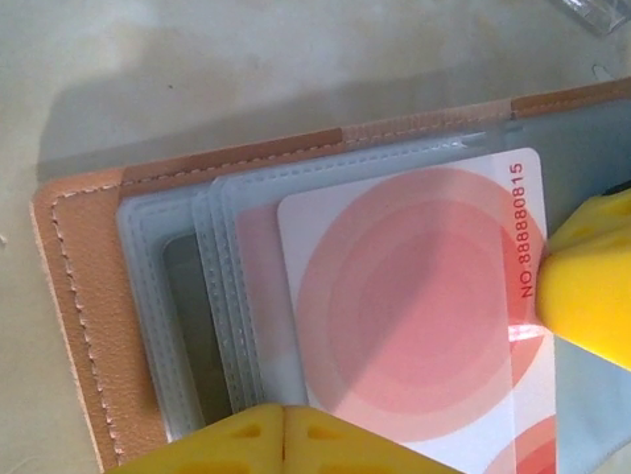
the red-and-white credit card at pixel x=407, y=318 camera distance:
10.1 centimeters
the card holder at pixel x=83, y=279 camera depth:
8.3 centimeters
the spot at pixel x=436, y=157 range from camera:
10.2 centimeters
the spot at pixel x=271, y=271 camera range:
9.1 centimeters
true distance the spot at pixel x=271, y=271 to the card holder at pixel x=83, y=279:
3.1 centimeters
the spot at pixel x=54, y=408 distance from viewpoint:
8.4 centimeters
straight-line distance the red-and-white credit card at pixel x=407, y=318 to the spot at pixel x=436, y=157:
3.1 centimeters
